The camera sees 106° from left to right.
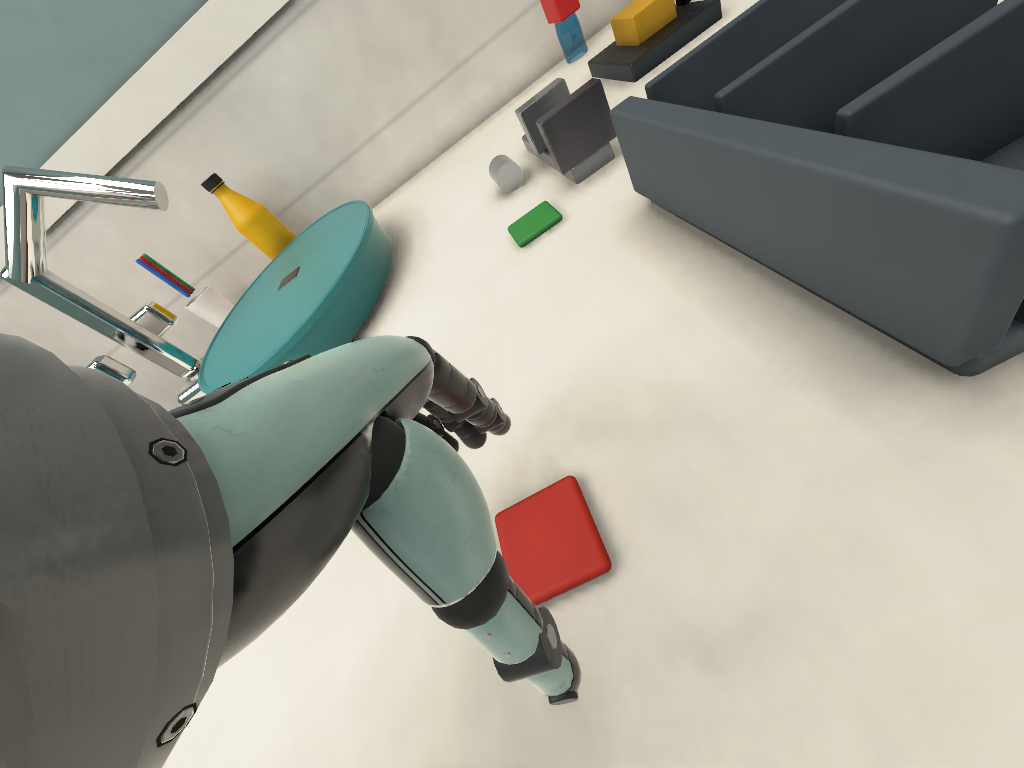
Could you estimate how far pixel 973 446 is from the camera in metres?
0.15

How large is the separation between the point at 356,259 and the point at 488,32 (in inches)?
23.17

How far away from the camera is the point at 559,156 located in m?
0.42

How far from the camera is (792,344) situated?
0.678 feet

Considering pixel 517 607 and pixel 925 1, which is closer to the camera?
pixel 517 607

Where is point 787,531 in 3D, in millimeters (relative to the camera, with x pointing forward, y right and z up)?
(162, 114, -61)

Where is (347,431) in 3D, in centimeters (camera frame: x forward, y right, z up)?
(7.6, -3.2, -0.9)

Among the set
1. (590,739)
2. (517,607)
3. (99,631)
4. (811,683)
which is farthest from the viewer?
(590,739)

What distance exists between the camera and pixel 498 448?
0.27m

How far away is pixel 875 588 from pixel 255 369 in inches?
20.25

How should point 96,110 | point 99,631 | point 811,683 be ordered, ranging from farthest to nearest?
point 96,110, point 811,683, point 99,631

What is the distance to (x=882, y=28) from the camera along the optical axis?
8.79 inches

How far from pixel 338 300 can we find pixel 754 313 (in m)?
0.43

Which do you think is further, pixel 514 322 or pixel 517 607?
pixel 514 322

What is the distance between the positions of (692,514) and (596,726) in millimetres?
96

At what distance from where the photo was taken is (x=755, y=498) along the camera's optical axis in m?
0.17

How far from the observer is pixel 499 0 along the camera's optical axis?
71.9cm

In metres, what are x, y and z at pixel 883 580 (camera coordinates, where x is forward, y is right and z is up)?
(0.139, 0.133, -0.070)

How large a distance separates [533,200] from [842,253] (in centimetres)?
36.9

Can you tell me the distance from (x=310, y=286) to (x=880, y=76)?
0.57 meters

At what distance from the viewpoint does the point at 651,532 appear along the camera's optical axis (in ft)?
0.62

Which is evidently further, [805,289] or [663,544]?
[805,289]

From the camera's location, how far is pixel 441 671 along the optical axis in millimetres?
200
